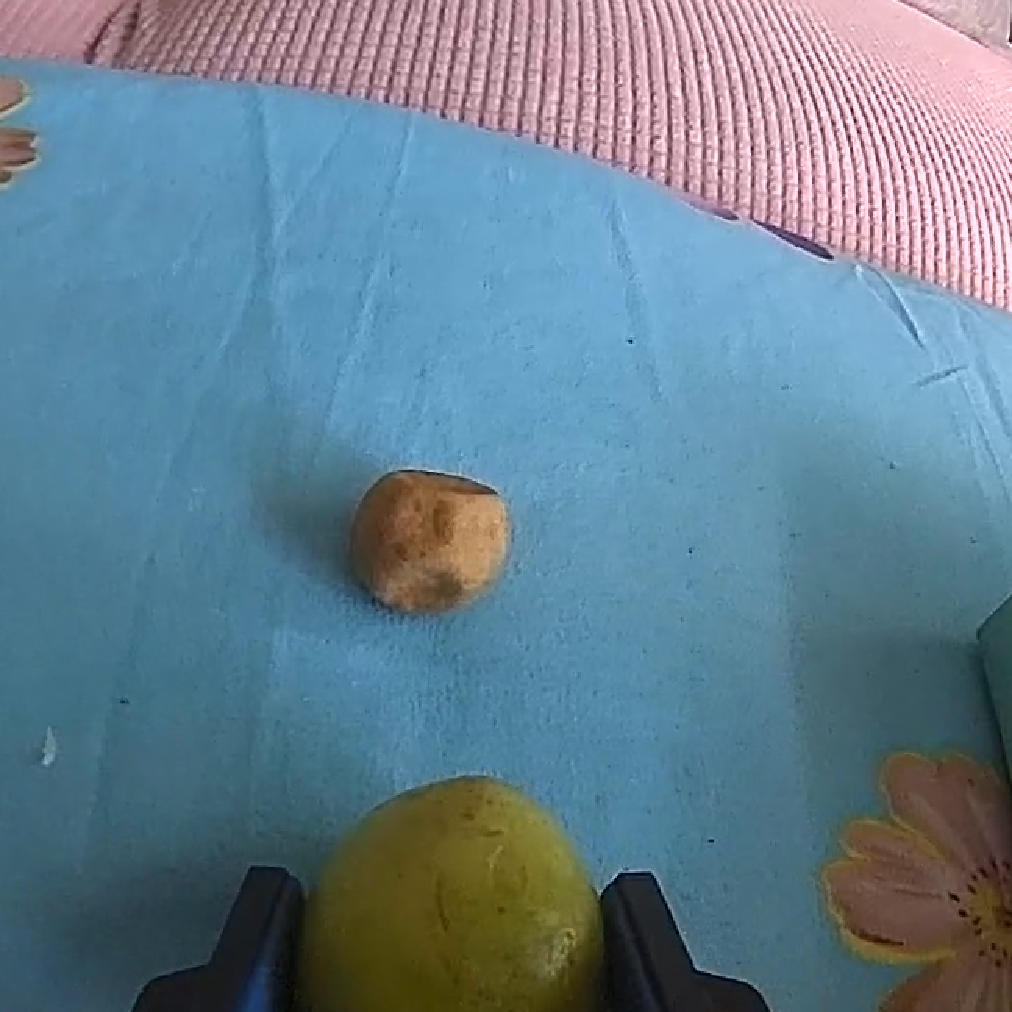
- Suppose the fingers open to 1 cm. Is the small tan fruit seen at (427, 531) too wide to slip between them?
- Yes
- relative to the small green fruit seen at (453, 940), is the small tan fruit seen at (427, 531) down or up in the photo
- Up
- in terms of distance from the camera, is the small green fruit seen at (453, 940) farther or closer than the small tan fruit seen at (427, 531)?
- Closer
